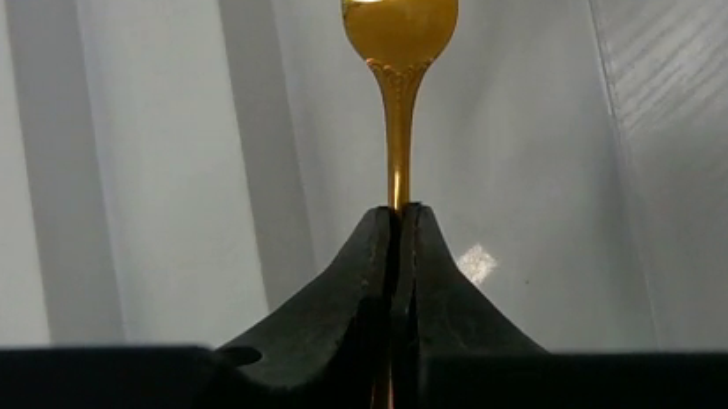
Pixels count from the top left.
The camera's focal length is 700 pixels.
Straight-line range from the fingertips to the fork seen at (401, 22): 1.7 inches.
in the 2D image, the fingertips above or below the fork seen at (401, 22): Below.
